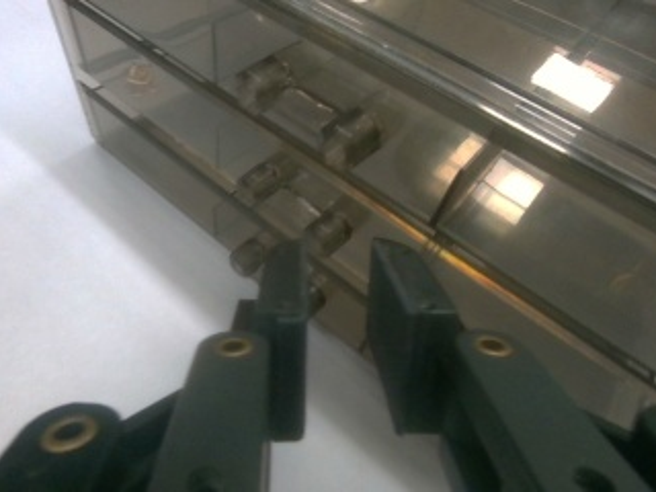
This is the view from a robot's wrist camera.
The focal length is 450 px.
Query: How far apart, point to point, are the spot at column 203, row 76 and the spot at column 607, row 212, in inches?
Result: Roughly 4.1 inches.
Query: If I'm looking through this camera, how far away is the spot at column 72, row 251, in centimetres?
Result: Roughly 16.8 centimetres.
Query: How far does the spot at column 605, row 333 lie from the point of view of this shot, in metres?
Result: Roughly 0.094 metres.
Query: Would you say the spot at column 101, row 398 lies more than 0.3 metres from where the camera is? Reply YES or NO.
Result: NO.
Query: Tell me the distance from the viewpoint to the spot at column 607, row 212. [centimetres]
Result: Roughly 8.0 centimetres.
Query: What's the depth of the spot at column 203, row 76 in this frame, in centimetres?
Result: Roughly 12.5 centimetres.
